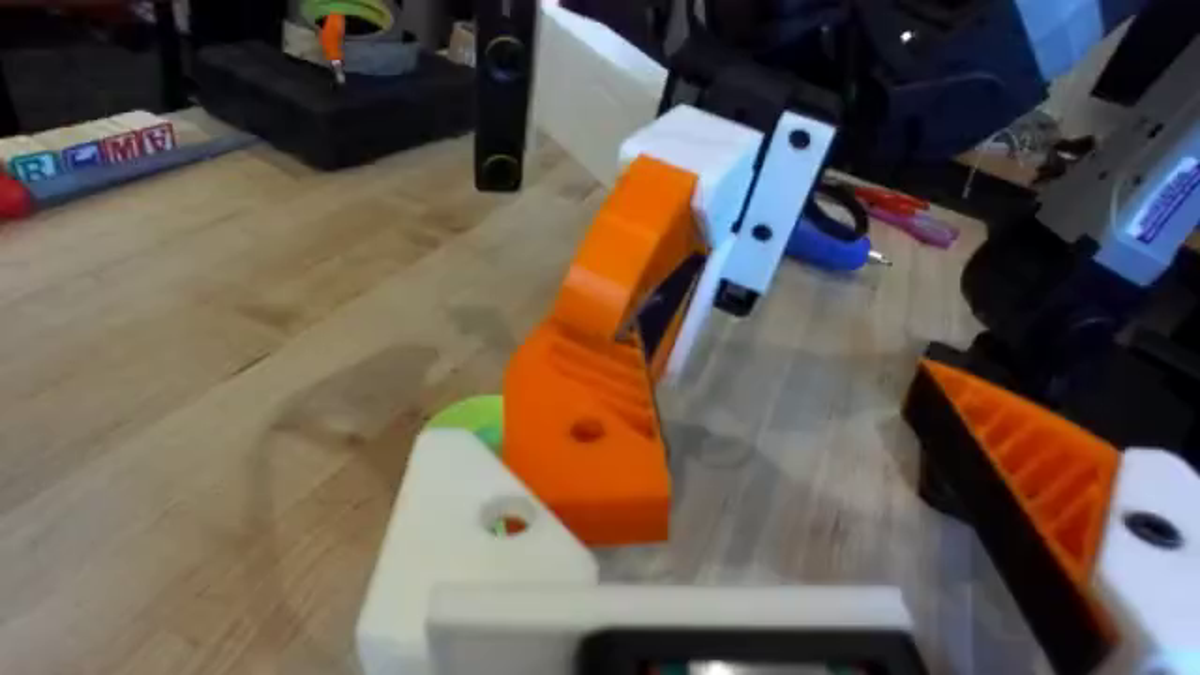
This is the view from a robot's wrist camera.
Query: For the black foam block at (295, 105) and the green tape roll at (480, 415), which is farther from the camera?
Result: The black foam block is more distant.
